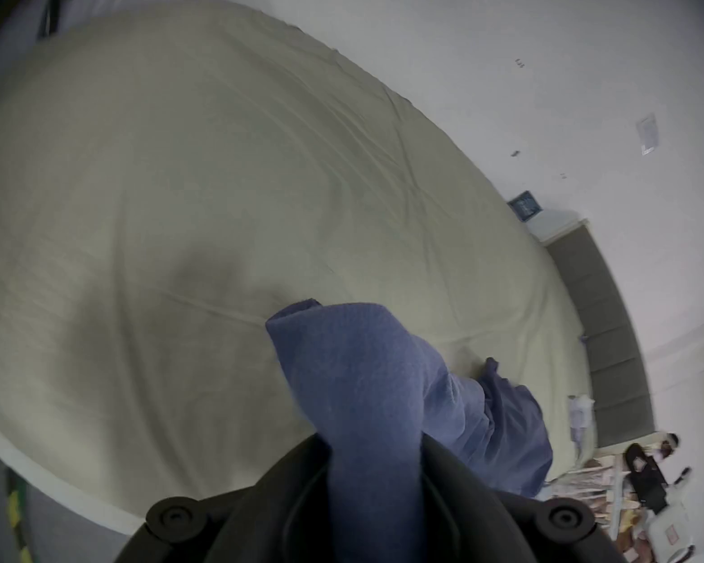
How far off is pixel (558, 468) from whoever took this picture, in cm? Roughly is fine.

approx. 30 centimetres

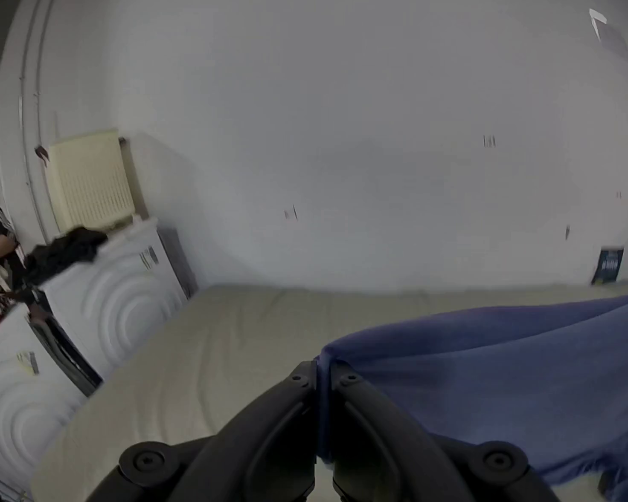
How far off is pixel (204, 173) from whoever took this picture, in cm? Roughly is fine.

approx. 86 centimetres

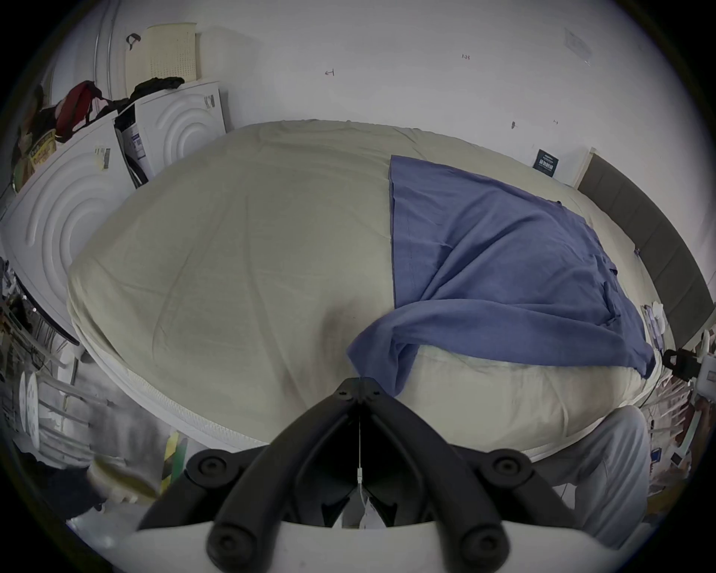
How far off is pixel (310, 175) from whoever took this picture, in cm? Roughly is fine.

approx. 35 centimetres

